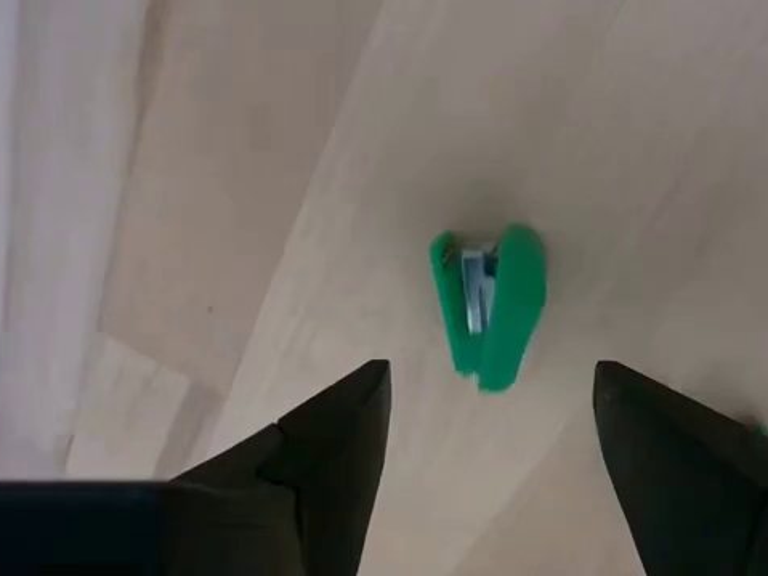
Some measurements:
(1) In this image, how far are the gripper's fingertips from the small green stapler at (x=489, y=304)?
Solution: 1.2 inches
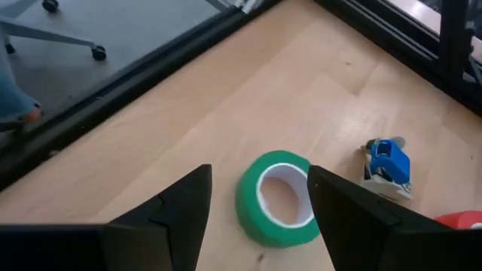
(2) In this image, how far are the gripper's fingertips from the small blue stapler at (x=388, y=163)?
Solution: 4.6 inches
